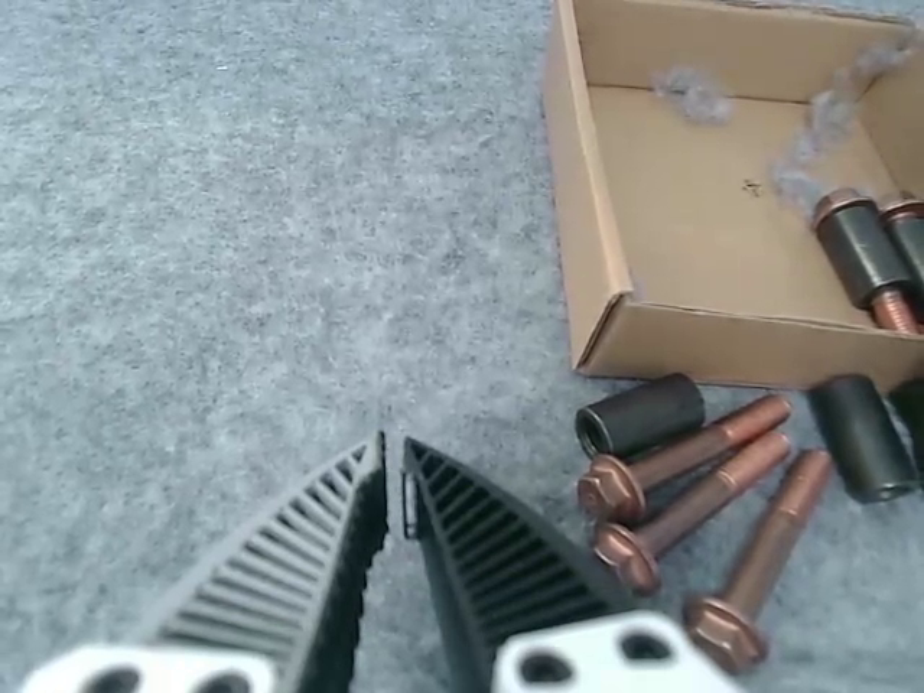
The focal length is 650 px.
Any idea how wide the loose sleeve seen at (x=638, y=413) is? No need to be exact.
16 millimetres
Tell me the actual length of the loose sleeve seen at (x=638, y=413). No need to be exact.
33 millimetres end to end.
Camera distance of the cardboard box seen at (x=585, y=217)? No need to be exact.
That's 183 millimetres.
